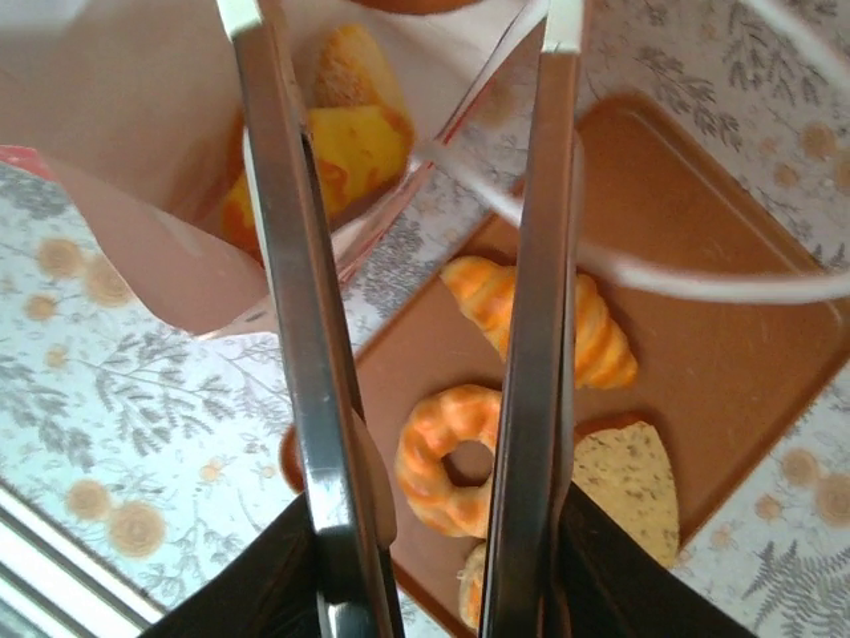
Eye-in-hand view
Q1. How far to the side of the end effector does the brown board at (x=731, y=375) lie?
A) right by 22.5 cm B) left by 22.5 cm
A1. A) right by 22.5 cm

Q2. How far across, left or right, is the striped croissant from the jaws?
A) left by 3.5 cm B) right by 3.5 cm
A2. B) right by 3.5 cm

Q3. From this vantage point, how far off is the striped croissant?
A) 22.1 cm B) 35.0 cm
A3. B) 35.0 cm

